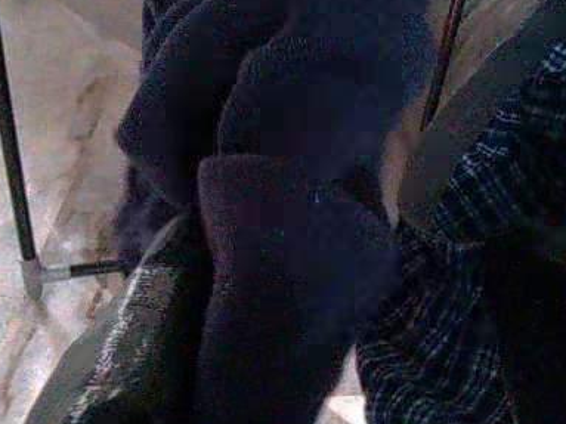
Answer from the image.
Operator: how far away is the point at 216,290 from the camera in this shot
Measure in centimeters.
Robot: roughly 6.9 centimeters
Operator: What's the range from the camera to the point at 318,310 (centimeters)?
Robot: roughly 7.0 centimeters
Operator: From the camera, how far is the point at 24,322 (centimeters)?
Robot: roughly 76.3 centimeters
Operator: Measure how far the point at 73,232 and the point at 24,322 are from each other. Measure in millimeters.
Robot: roughly 144 millimeters
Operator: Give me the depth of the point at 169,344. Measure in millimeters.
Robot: roughly 63 millimeters
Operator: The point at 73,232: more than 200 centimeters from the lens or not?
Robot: no
